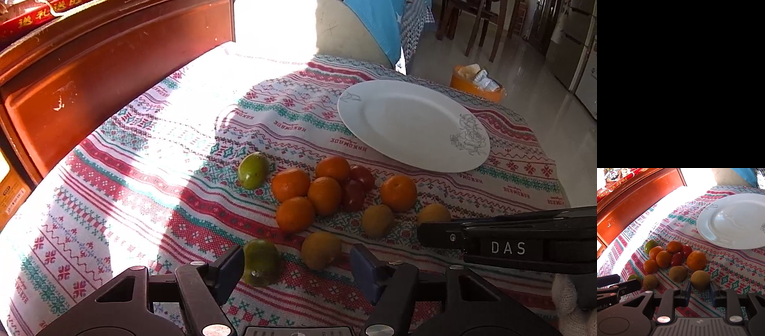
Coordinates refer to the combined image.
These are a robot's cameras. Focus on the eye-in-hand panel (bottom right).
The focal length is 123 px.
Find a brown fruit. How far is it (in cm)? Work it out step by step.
Position in the image: (700, 280)
Edge pixels: (695, 289), (704, 271)
Apparent size = sqrt((704 - 695)^2 + (289 - 271)^2) = 20 px
Actual size: about 2.4 cm
Distance from the camera = focal length * actual size / apparent size = 123 * 2.4 / 20 = 14.8 cm
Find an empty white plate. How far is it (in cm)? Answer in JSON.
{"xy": [744, 221], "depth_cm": 23.5}
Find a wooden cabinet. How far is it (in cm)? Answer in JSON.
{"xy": [635, 200], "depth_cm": 39.1}
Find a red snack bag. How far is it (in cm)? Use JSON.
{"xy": [610, 173], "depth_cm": 37.7}
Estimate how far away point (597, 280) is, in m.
0.155
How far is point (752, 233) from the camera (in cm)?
20.5
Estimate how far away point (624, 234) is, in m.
0.385
